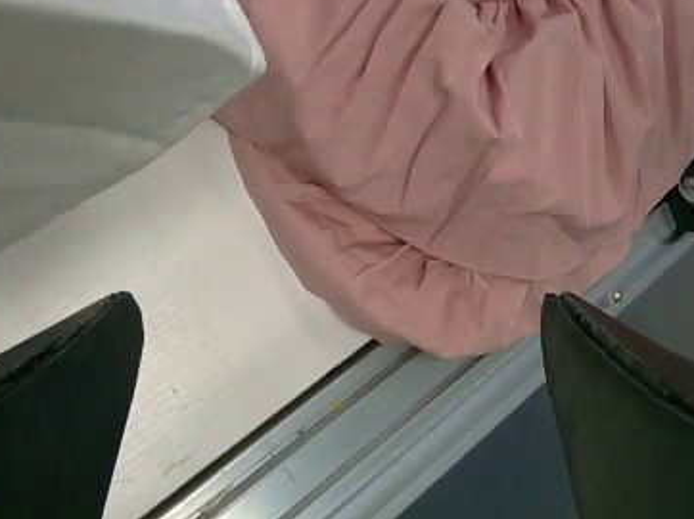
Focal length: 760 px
Of the spot at pixel [671, 125] and the spot at pixel [232, 108], the one in front from the camera's view is the spot at pixel [232, 108].
The segment joining the spot at pixel [232, 108] and the spot at pixel [280, 361] has a length of 5.2 inches.
The distance between the camera and the spot at pixel [480, 286] comes out to 16.6 inches.
Between the spot at pixel [94, 232] and the spot at pixel [315, 422], the one that lies farther from the camera is the spot at pixel [315, 422].
The distance from the spot at pixel [324, 470] to the spot at pixel [94, 232] is 6.8 inches.
Looking through the camera, the spot at pixel [280, 361] is about 15.6 inches away.
The estimated depth of the spot at pixel [324, 470] from the camera is 16.1 inches.
